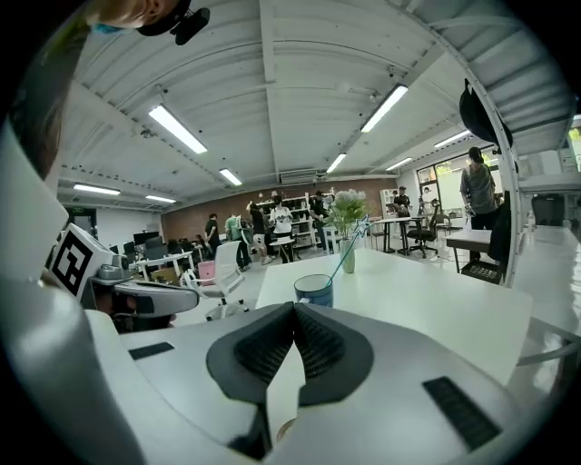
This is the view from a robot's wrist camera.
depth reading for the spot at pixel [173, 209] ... 6.01 m
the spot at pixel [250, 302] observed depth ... 2.53 m
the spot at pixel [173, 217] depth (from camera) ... 6.09 m
